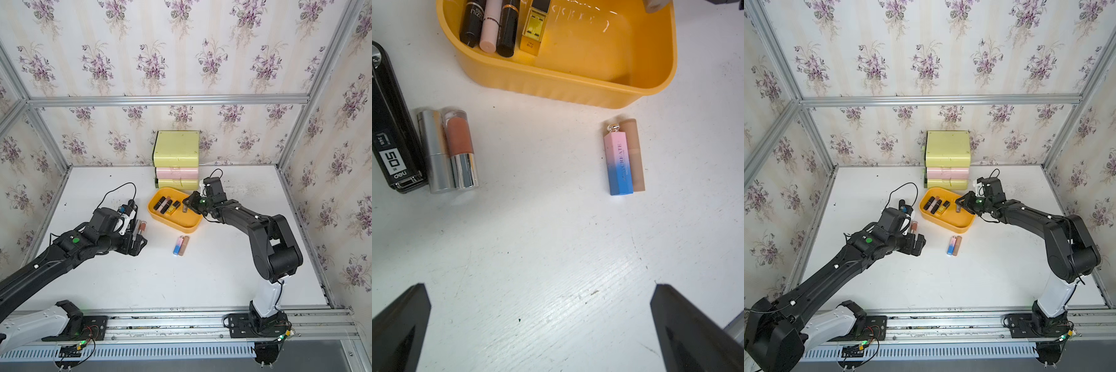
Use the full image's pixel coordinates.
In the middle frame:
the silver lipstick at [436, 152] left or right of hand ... Left
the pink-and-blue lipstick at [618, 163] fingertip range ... 191 mm
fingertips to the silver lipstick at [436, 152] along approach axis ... 134 mm
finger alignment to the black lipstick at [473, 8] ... 81 mm left / 124 mm up
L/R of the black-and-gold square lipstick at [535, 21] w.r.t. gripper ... Left
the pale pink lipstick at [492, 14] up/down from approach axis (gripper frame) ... 120 mm up
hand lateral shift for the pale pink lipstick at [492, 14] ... 61 mm left
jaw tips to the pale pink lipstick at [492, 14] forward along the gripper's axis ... 232 mm
